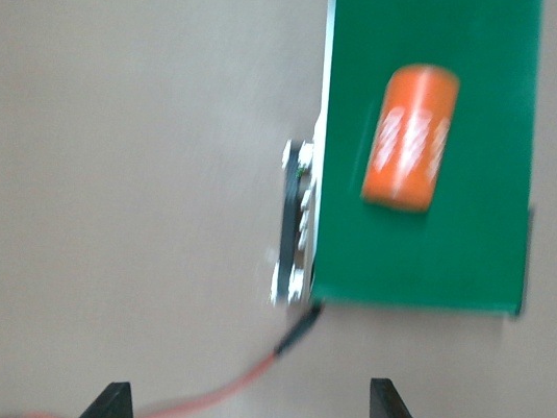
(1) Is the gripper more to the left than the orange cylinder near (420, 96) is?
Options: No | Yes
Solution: Yes
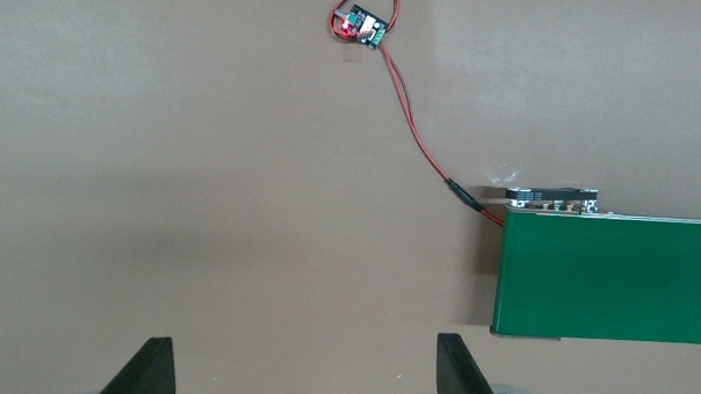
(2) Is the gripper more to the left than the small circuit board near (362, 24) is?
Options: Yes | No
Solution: Yes
